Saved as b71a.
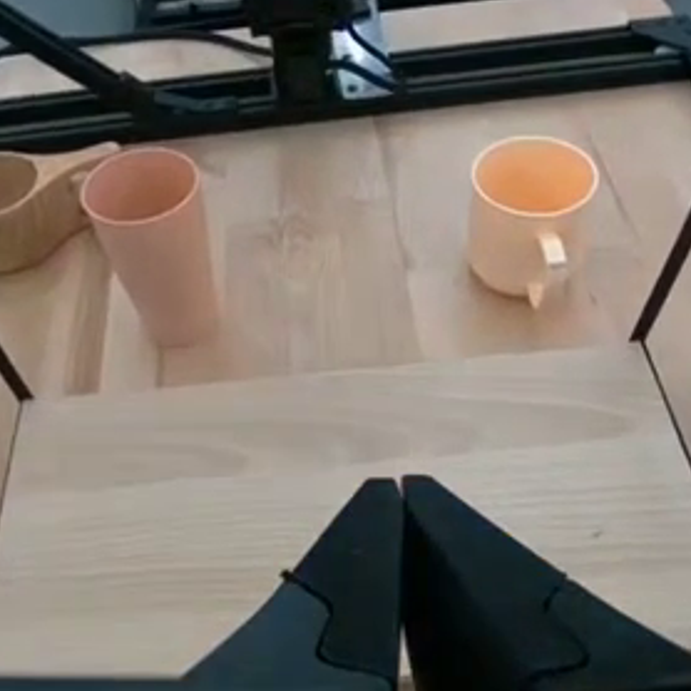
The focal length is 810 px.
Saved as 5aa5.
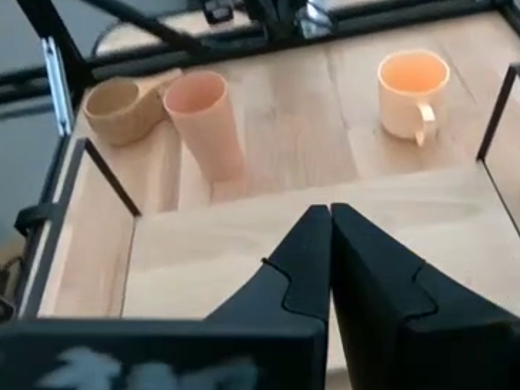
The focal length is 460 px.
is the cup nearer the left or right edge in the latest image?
right

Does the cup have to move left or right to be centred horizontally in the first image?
left

